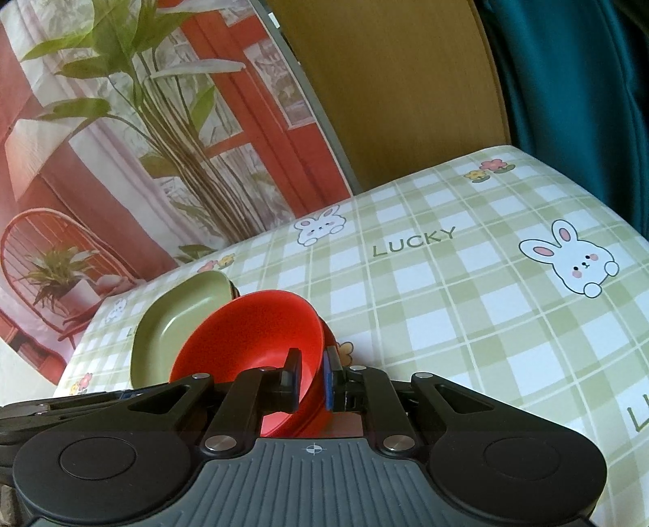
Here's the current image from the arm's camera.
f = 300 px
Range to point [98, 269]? 59.9 cm
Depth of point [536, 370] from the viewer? 15.7 cm
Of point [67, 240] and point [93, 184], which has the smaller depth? point [93, 184]
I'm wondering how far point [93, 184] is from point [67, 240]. 17.7 cm
